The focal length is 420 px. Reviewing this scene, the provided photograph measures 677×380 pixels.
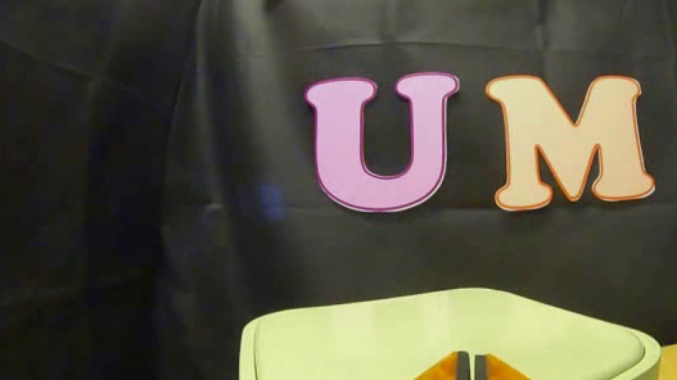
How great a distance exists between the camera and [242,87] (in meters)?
0.845

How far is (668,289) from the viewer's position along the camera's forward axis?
0.580 meters

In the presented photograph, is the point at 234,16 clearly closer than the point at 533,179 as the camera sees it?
No

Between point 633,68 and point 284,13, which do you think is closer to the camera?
point 633,68

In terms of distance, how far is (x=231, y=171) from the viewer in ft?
2.757

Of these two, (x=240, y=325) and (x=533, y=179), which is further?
(x=240, y=325)

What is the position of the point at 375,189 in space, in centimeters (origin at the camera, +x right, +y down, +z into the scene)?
(6.9, -0.1, 75.4)

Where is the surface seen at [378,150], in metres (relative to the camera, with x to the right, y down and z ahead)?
(0.073, -0.083, 0.757)

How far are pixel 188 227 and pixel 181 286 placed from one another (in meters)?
0.147

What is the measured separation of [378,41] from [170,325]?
2.714ft

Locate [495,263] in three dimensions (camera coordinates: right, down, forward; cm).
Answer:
(27.9, 15.7, 68.9)

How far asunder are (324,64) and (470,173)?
386mm

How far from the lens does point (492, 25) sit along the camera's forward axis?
0.712m

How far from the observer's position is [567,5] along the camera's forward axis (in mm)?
671

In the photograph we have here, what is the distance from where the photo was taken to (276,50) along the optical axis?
32.57 inches

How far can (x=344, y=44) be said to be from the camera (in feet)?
2.581

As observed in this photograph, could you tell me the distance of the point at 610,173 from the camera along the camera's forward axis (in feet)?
2.086

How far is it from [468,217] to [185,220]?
59.8 cm

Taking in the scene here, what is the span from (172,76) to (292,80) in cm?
29.3

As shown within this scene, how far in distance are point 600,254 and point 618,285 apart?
3.30 inches

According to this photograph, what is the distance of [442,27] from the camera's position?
2.420 feet
